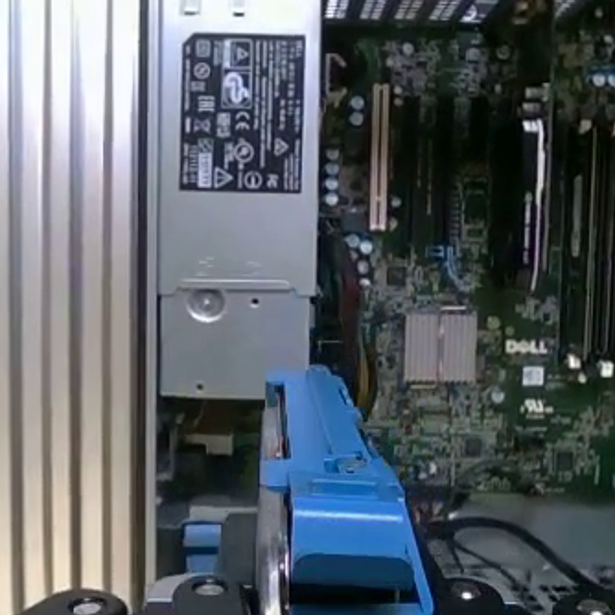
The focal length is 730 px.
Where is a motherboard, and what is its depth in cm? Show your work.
Location: (582, 262)
Edges: (579, 492), (591, 10)
Size in the image = √((591 − 579)² + (492 − 10)²) = 482 px
Real size ≈ 29.2 cm
Distance from the camera = focal length × real size / size in the image = 730 × 29.2 / 482 = 44.2 cm
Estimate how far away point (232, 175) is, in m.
0.298
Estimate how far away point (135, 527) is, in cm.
48.0
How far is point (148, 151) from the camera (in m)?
0.295
